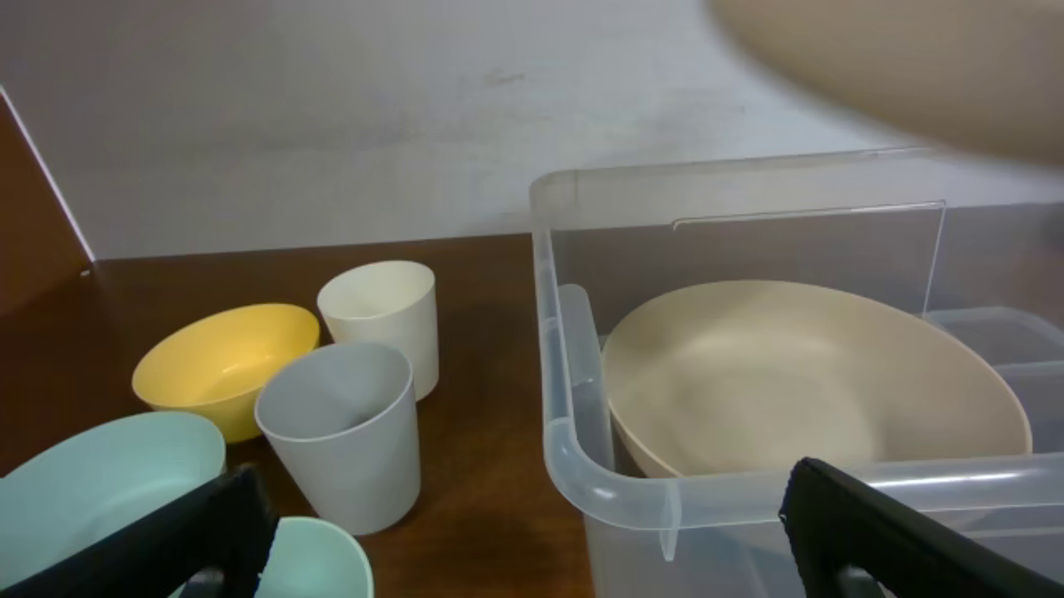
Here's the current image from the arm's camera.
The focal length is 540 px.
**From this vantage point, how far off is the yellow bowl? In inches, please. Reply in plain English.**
The yellow bowl sits about 15.8 in away.

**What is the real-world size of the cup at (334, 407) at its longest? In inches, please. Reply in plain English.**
It comes to about 3.9 in.

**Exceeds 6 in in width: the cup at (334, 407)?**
no

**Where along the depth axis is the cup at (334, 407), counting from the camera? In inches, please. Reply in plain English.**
I'd say 11.8 in.

